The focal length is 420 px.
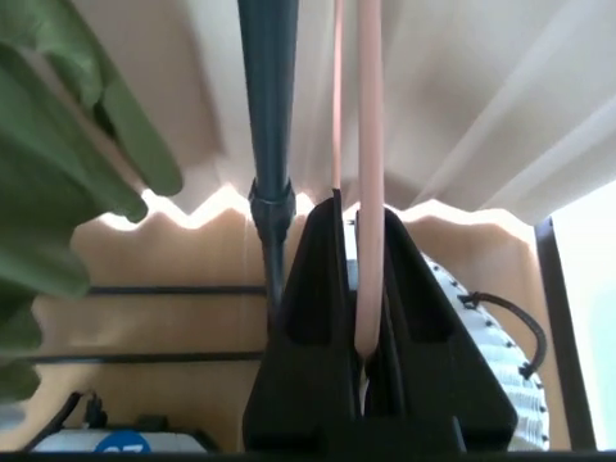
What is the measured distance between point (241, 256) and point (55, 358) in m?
0.463

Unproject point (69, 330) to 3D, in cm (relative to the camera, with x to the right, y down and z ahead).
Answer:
(-53.1, 22.2, 94.7)

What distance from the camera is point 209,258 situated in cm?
101.5

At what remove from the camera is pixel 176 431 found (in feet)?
3.011

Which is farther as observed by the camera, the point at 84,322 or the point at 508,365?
the point at 84,322

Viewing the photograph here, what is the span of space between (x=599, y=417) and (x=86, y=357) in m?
1.160

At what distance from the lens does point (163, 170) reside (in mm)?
601

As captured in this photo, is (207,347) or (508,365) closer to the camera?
(508,365)

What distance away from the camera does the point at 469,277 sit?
3.744ft

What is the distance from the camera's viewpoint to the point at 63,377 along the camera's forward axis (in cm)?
93.0

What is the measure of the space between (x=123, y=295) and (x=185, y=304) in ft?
0.459

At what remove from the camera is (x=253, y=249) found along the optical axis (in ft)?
3.411

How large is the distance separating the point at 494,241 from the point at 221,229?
754 millimetres

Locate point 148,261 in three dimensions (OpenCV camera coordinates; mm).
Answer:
(-373, 70, 991)

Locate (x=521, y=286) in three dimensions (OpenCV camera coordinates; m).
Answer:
(0.596, 0.155, 1.147)

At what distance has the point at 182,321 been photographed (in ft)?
3.211

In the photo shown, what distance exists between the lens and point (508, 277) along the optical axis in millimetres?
1150

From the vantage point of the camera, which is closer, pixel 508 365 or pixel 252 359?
pixel 508 365

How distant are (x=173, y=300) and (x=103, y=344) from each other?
0.177m

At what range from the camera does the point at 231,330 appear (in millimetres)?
987

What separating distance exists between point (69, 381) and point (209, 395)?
0.304 meters
